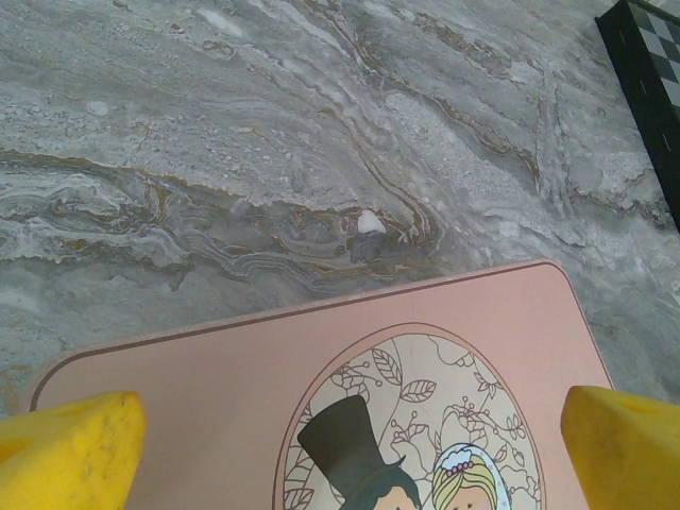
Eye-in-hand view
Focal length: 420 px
distance from camera to the surface at x=533, y=38, in inches? 18.9 in
distance from camera to the pink tin at x=214, y=372, in inches? 5.4 in
distance from camera to the surface at x=471, y=239, in inches? 12.9 in
distance from camera to the surface at x=413, y=32, in inches? 15.3 in
distance from camera to the surface at x=464, y=39, in inches? 16.5 in
distance from camera to the surface at x=369, y=426, in inches? 6.0 in
Tell me the distance between the surface at x=471, y=239 and the pink tin at x=214, y=372. (in inches) 9.5 in
Of the two, the surface at x=330, y=44 and the surface at x=267, y=108, which one is farther back? The surface at x=330, y=44
